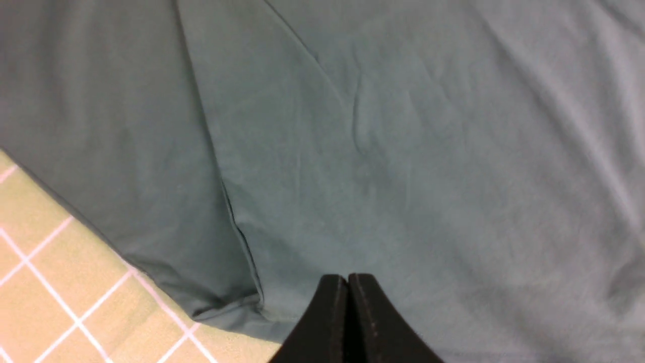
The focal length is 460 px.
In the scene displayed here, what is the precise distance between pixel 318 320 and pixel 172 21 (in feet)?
0.883

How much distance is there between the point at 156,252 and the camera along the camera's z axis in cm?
27.0

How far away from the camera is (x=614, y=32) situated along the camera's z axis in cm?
28.4

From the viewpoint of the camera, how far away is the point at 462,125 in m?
0.278

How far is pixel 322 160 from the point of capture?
10.89 inches

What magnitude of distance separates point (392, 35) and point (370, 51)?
0.018 m

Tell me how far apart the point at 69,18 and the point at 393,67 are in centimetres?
21.6

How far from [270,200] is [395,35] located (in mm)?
131

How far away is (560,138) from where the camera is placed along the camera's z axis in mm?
275

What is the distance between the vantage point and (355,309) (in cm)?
9.5

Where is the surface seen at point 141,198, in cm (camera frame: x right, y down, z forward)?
(-11.5, 0.5, 27.7)

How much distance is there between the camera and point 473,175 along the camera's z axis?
0.272m

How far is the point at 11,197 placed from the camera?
281 mm

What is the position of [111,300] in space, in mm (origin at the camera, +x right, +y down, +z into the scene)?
(-128, 64, 266)

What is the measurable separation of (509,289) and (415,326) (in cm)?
5.7

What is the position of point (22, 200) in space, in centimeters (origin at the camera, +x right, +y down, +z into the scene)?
(-18.9, 0.7, 28.0)

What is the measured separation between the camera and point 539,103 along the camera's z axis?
0.914 ft

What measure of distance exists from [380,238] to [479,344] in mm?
79
